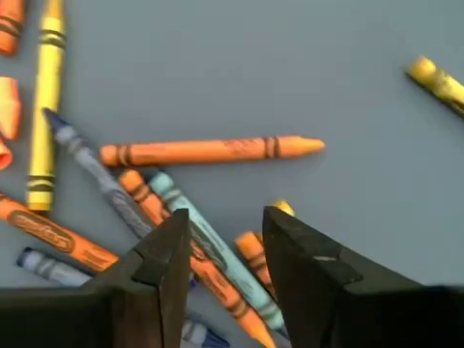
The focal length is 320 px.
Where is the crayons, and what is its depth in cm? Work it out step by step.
Pixel: (211, 150)
Endpoints: (101, 157), (325, 146)
Apparent span = √((325 - 101)² + (157 - 146)²) = 224 px
True span ≈ 9.4 cm
Distance = focal length × true span / apparent span = 320 × 9.4 / 224 = 13.4 cm
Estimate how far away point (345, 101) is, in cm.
13.9
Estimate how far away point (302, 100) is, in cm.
13.8
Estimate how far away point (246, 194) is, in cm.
13.4
